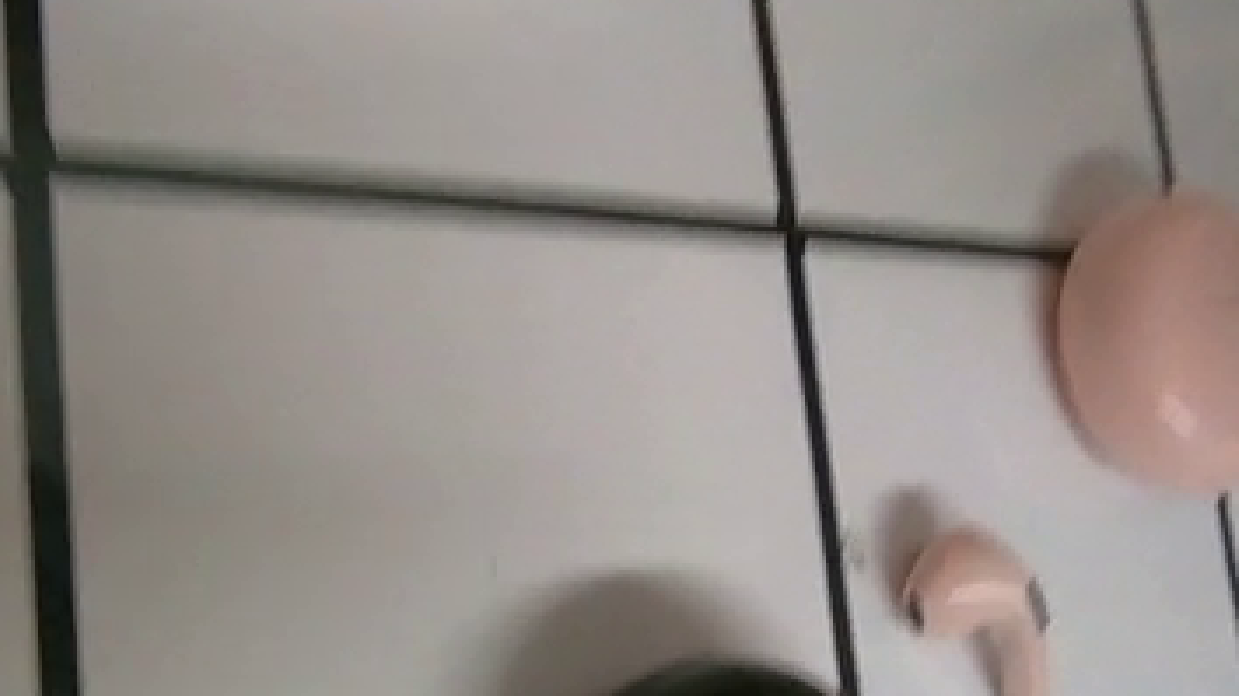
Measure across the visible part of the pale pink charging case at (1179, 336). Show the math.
True size ≈ 4.7 cm
Opposite edges: (1179, 194), (1179, 487)
Size in the image = 487 - 194 = 293 px
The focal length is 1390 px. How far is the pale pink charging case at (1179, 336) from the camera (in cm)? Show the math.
Distance from the camera = focal length · true size / size in the image = 1390 · 4.7 / 293 = 22.3 cm
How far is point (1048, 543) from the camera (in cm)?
21.3
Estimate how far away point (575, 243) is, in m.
0.167
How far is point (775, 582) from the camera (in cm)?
17.7
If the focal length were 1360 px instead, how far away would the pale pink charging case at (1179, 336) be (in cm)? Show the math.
Distance from the camera = focal length · true size / size in the image = 1360 · 4.7 / 293 = 21.8 cm
